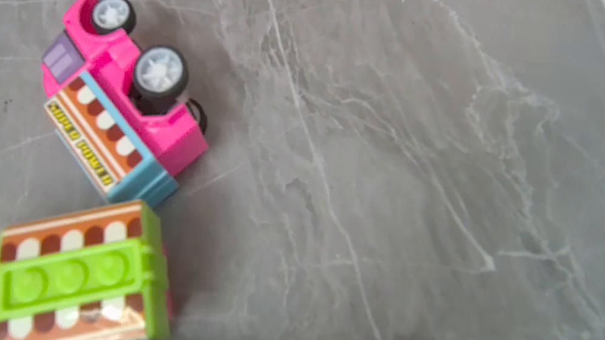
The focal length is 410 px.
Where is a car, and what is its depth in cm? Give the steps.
Position in the image: (128, 120)
Edge pixels: (63, 140), (179, 51)
Size in pixels = √((179 − 63)² + (140 − 51)²) = 146 px
Physical size ≈ 3.4 cm
Distance = focal length × physical size ÷ size in pixels = 410 × 3.4 ÷ 146 = 9.5 cm
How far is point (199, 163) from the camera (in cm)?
12.0
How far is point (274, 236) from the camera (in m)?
0.113
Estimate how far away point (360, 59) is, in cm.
13.4
